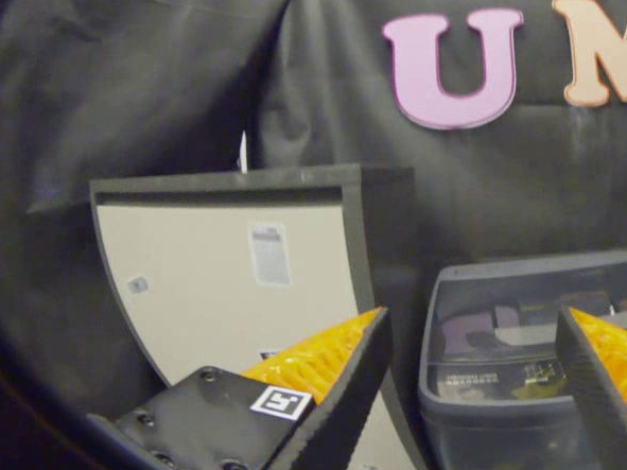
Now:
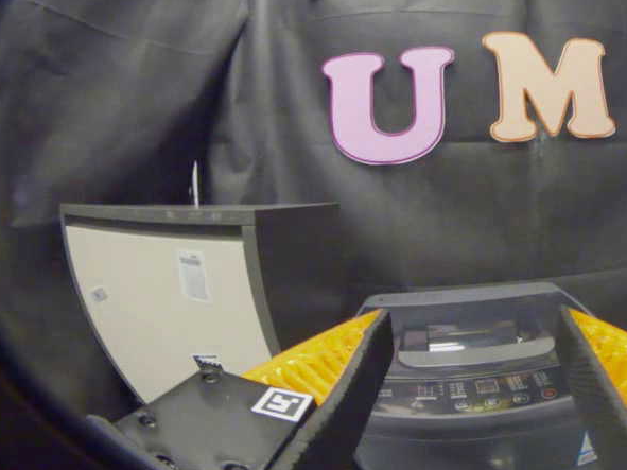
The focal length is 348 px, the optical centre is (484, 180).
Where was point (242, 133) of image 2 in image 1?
[296, 99]
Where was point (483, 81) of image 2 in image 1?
[550, 45]
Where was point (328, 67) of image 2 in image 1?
[389, 29]
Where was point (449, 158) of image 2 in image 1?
[519, 122]
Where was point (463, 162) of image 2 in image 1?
[533, 127]
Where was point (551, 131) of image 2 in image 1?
[622, 96]
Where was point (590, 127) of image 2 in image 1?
out of view
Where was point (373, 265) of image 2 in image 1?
[442, 236]
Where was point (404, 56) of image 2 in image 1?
[471, 18]
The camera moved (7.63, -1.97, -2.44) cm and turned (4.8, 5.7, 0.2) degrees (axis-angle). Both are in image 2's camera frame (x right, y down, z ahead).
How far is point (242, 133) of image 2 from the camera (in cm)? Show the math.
In image 1: (296, 99)
Lens distortion: too large to triangulate
Depth ≈ 56.5 cm
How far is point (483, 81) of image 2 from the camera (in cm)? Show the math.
In image 1: (550, 45)
Lens distortion: too large to triangulate
Depth ≈ 72.0 cm
